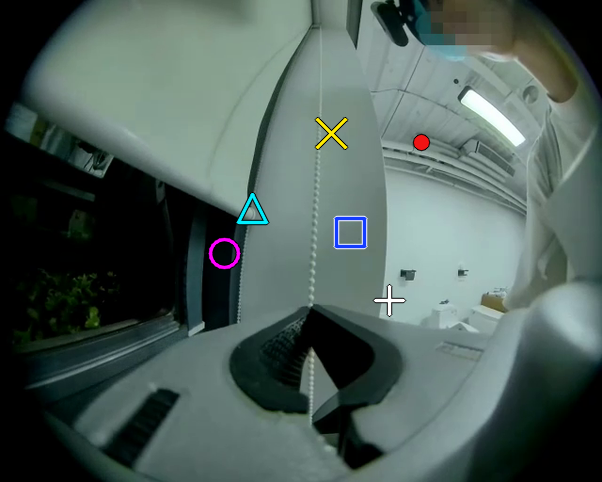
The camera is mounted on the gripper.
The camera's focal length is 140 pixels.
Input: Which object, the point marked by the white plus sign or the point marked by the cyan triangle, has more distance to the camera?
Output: The point marked by the white plus sign
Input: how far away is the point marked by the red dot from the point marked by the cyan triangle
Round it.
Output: 219 cm
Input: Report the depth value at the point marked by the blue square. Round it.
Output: 21 cm
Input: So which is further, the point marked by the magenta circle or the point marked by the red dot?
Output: The point marked by the red dot
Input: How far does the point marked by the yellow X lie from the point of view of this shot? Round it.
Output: 23 cm
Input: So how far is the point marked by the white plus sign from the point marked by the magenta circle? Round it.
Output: 200 cm
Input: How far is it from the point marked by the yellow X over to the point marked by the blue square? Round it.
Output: 20 cm
